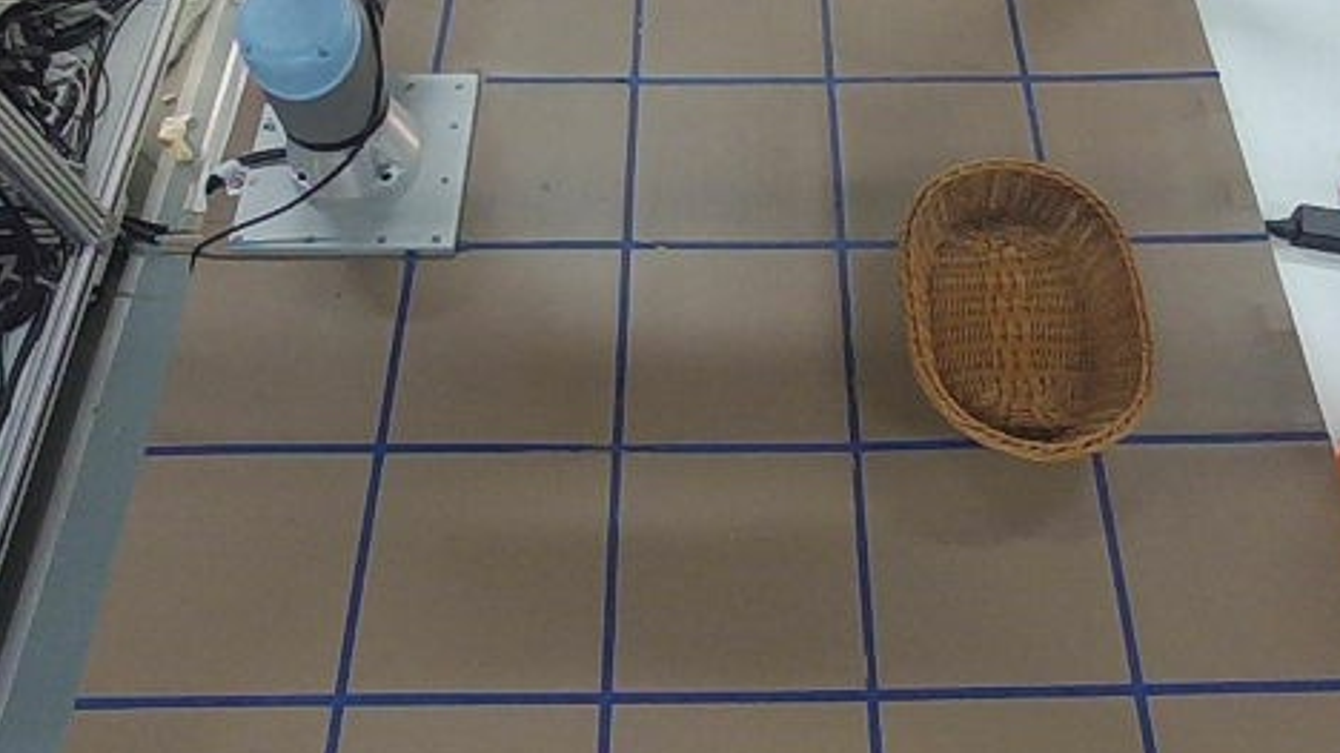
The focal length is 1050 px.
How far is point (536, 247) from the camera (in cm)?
118.4
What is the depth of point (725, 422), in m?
1.080
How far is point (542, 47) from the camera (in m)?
1.330
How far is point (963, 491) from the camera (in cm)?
103.9
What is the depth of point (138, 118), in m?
2.140
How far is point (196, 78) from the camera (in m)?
2.354
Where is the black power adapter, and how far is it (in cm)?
(1312, 221), 125.8 cm
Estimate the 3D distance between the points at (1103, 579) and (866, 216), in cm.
46.0
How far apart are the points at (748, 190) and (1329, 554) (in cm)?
69.8
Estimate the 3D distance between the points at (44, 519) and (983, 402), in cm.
170.2
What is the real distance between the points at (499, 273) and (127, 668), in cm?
51.4
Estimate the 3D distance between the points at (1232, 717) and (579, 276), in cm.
76.3
